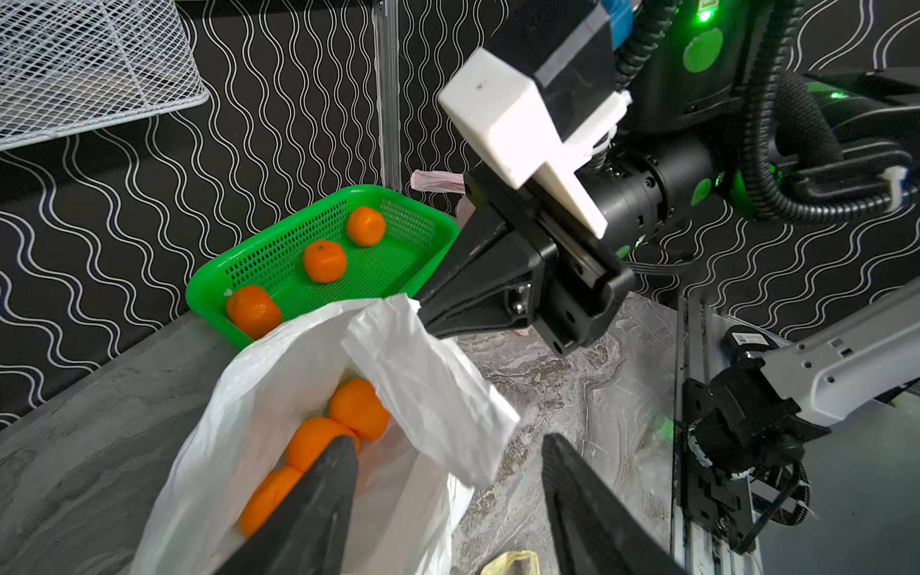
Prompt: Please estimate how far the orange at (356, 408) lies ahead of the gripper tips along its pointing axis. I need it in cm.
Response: 19.4 centimetres

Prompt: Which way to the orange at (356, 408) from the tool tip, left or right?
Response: Left

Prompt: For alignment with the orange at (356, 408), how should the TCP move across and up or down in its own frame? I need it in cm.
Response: Left: 10.8 centimetres; down: 20.2 centimetres

